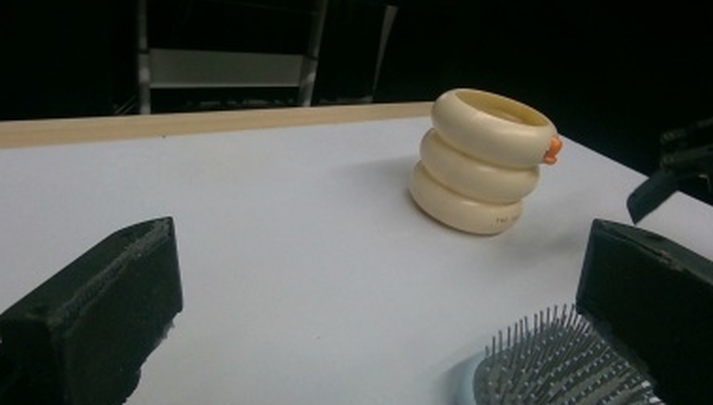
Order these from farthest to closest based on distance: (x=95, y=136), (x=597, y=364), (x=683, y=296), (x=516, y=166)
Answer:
(x=95, y=136)
(x=516, y=166)
(x=597, y=364)
(x=683, y=296)

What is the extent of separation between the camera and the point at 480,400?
20.1 centimetres

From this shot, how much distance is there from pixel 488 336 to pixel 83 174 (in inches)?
12.06

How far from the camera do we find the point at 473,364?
223mm

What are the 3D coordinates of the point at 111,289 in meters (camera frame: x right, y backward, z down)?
(-0.038, -0.061, 0.013)

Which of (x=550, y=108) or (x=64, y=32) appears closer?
(x=64, y=32)

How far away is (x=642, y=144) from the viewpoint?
3.932 ft

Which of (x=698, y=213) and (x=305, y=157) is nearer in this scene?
(x=305, y=157)

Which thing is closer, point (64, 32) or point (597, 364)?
point (597, 364)

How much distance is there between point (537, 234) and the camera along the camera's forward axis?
38.1 cm

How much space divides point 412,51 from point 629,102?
79.6 centimetres

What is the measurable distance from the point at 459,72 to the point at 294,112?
3.869 ft

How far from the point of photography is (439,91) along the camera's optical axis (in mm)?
1634

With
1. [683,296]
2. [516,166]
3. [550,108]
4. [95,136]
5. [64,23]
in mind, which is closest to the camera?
[683,296]

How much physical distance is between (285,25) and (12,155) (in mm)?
1593

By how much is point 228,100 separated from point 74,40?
814 mm

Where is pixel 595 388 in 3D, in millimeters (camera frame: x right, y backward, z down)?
(119, -206, 93)

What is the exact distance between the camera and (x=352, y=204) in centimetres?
34.8

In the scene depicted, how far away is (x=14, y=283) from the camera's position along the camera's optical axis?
207 millimetres

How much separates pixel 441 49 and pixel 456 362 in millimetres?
1544

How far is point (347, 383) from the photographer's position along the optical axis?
0.206m

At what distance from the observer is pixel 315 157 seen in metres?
0.403

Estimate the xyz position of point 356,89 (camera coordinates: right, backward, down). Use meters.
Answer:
(-0.002, -2.477, -0.683)
